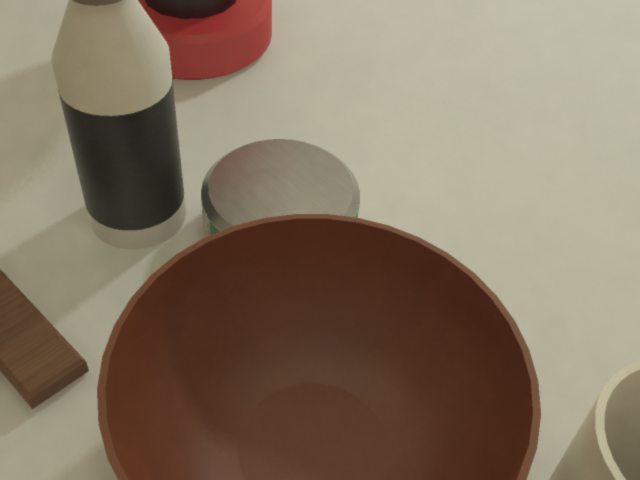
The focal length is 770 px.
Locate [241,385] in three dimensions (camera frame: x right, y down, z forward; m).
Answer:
(-0.036, 0.068, 0.359)

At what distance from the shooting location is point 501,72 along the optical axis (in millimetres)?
554

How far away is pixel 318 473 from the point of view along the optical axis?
33.4 cm

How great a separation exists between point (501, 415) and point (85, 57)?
234 mm

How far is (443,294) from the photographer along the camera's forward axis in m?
0.348

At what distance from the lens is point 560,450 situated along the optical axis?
352 millimetres

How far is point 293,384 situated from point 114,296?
107 millimetres

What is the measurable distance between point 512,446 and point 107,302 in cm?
21.3

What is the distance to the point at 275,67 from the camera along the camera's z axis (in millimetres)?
544

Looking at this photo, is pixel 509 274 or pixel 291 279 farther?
pixel 509 274

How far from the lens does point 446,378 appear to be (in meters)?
0.347

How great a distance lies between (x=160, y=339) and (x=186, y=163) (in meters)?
0.164

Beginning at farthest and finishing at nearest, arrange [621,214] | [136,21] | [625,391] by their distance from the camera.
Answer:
[621,214], [136,21], [625,391]

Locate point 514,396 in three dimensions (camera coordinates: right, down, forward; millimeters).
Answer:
(78, 63, 310)

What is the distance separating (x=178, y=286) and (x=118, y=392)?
0.056m

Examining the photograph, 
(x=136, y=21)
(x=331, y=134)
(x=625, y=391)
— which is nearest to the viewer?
(x=625, y=391)

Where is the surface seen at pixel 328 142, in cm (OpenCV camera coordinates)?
(0.5, -6.2, 49.1)

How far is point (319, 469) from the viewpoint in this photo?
13.20 inches

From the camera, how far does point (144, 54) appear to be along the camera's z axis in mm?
346

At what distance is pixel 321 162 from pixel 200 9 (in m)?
0.162

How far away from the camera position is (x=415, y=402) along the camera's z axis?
353mm

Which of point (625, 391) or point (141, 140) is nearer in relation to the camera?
point (625, 391)

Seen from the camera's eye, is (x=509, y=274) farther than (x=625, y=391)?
Yes
